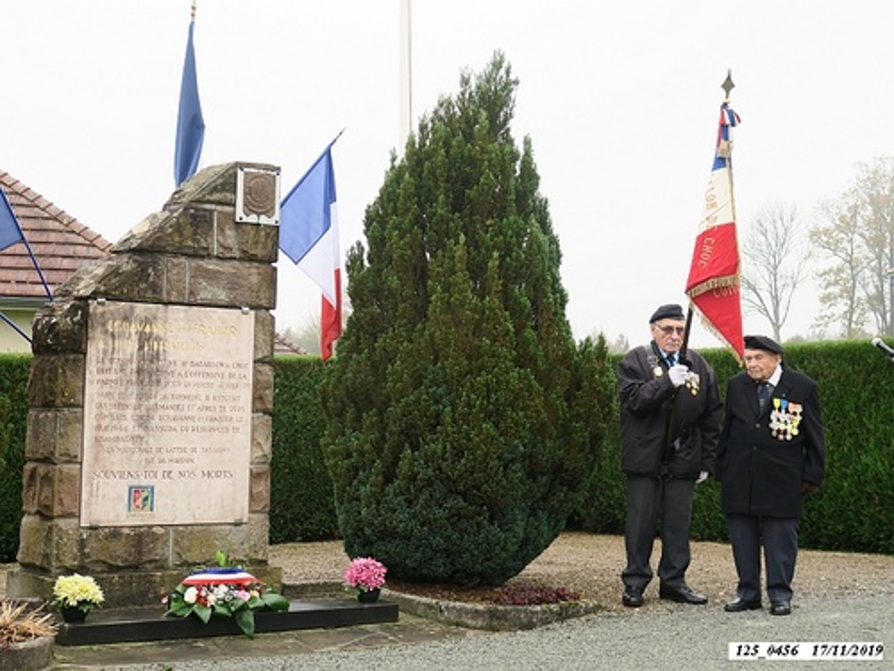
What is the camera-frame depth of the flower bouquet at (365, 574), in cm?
785.5
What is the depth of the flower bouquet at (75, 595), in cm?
677.3
